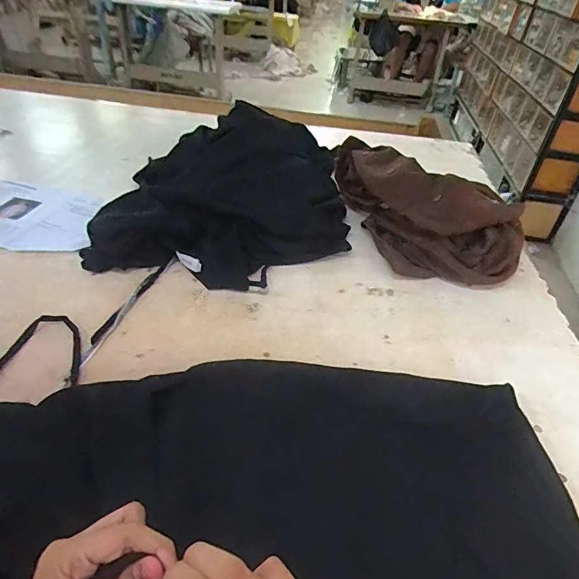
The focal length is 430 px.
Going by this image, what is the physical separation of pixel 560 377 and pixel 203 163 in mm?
629

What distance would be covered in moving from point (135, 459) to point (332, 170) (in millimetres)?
642

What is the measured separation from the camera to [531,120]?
2073 millimetres

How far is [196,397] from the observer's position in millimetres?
453

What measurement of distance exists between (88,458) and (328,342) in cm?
30.2

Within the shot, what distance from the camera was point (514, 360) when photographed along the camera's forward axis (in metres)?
0.558

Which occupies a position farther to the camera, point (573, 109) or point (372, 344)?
point (573, 109)

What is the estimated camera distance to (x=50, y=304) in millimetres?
576

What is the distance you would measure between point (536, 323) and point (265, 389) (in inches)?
16.37

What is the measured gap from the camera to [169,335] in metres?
0.550

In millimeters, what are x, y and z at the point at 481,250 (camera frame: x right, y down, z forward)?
(290, -58, 647)

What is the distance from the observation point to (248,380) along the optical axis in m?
0.478

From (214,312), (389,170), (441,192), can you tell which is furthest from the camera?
(389,170)

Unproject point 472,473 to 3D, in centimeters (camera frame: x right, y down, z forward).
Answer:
(17.8, 17.9, 41.3)

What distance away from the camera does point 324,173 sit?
0.837 metres

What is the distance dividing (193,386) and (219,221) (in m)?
0.320

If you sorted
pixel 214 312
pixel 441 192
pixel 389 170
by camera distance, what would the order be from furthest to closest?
pixel 389 170, pixel 441 192, pixel 214 312

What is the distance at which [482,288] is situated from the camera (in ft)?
2.180

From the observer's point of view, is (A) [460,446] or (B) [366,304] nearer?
(A) [460,446]

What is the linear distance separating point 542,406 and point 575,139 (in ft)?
6.132

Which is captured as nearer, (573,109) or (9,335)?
(9,335)

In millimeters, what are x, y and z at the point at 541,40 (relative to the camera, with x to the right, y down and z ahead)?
(1220, -1203, 2089)

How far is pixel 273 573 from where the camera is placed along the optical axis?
0.834ft
